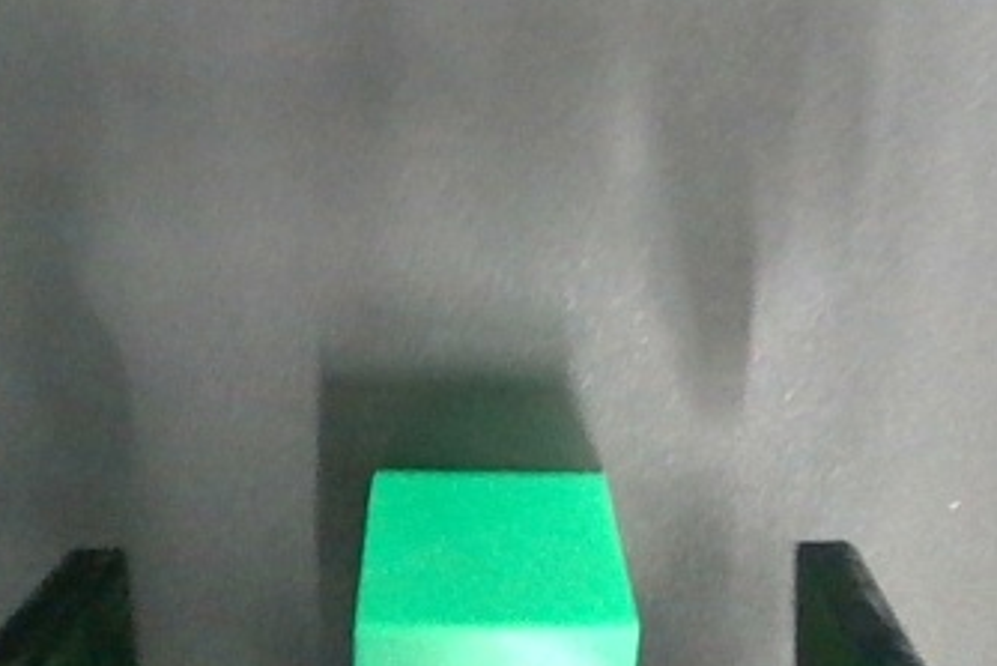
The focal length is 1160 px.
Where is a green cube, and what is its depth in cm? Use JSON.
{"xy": [491, 658], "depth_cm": 13.8}
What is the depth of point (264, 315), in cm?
16.5
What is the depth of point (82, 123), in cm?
15.5
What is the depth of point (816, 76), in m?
0.159
